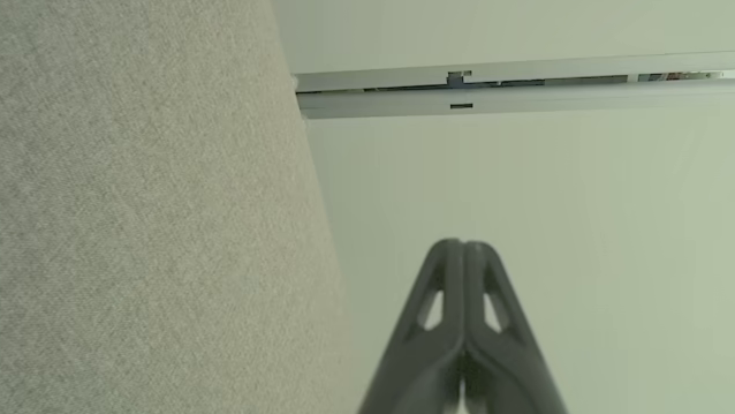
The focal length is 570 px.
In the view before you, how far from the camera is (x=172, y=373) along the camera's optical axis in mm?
264

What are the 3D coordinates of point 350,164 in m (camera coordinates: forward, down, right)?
(0.941, -0.070, -0.024)

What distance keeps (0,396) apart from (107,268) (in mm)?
58

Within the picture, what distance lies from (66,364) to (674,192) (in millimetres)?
896

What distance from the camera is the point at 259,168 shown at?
0.367 metres

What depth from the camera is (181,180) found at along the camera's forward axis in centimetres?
27.6

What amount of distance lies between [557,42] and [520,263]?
401 mm

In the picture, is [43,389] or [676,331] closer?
[43,389]

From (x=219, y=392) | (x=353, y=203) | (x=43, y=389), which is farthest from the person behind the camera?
(x=353, y=203)

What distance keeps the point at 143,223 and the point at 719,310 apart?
105.9cm

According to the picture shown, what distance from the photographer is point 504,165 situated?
89.7cm

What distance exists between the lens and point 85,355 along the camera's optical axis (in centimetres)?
21.5

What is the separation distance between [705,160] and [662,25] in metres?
0.237

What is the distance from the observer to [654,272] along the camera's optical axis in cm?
94.8

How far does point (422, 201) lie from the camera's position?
95.6 centimetres

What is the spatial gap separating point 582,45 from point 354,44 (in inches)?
12.71

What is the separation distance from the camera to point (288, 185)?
41.9cm

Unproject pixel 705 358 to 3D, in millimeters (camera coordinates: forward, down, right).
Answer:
(1031, 302, 675)

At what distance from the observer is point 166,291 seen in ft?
0.857

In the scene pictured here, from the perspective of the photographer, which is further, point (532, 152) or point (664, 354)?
point (664, 354)

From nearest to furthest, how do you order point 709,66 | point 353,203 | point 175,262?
point 175,262, point 709,66, point 353,203

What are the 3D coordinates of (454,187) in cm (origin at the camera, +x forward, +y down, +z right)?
(93.3, -3.3, 14.8)

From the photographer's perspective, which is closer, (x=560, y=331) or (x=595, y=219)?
(x=595, y=219)
